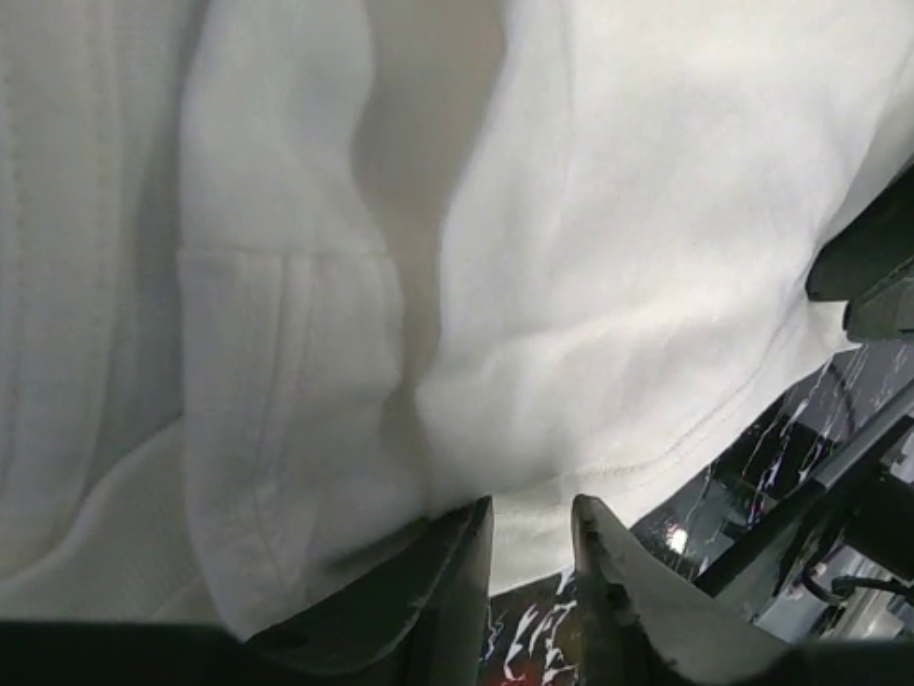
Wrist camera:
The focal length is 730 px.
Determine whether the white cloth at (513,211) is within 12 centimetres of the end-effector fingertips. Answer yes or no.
Yes

